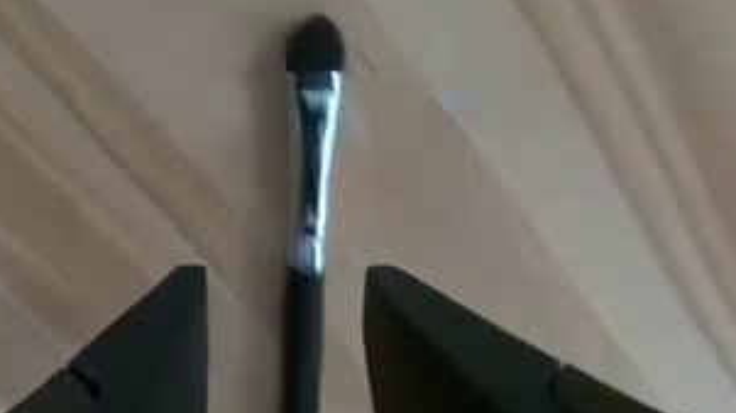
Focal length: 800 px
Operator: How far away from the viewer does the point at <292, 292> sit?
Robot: I'd estimate 12.9 cm.
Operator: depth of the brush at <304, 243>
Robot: 12.6 cm, roughly.
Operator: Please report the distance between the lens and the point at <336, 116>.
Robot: 12.0 cm from the camera.
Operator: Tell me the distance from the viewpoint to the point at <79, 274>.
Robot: 12.1 cm.
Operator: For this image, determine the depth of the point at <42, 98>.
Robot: 10.9 cm from the camera.
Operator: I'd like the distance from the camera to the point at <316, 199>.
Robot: 12.3 cm, roughly.
